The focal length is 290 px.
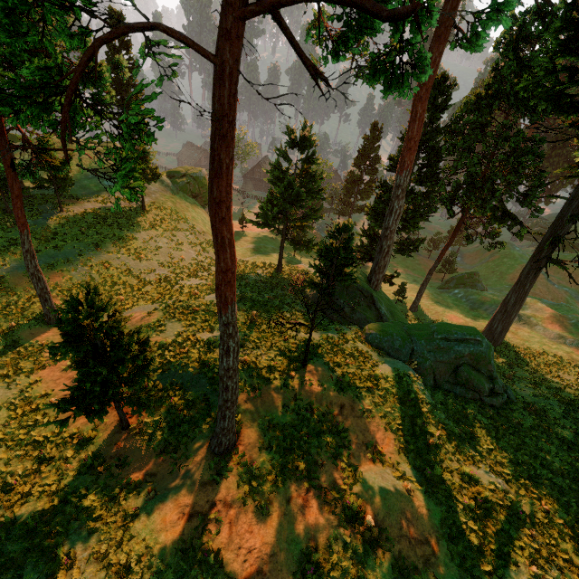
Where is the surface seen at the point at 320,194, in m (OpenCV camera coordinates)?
(3.28, -9.92, 30.39)

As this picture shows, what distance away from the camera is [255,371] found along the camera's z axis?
12.9m

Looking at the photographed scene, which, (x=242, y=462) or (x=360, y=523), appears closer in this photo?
(x=360, y=523)

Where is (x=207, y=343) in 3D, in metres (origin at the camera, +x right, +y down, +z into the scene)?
(-3.97, 2.61, 14.04)

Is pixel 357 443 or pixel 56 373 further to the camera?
pixel 56 373

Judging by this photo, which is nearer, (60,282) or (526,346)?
(60,282)

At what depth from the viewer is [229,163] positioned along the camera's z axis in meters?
5.28

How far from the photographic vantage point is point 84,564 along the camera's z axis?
701cm

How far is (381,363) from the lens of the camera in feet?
53.5

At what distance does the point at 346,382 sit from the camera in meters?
13.6

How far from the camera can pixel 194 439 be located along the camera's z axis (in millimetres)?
10406

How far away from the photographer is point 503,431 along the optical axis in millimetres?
15148

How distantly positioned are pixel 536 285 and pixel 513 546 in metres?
54.5

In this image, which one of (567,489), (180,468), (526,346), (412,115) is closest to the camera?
(180,468)

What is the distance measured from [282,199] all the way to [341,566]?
1099 inches

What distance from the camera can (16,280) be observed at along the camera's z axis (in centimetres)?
1991

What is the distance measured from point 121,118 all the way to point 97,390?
750cm

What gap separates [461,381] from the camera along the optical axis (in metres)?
18.1

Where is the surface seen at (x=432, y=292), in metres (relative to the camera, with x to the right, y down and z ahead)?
(22.49, 0.50, 45.41)

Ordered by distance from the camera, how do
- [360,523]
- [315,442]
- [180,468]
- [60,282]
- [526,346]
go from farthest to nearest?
1. [526,346]
2. [60,282]
3. [315,442]
4. [180,468]
5. [360,523]

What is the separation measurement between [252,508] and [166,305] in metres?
12.4

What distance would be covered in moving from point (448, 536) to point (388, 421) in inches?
163

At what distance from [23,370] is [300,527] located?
50.5 ft
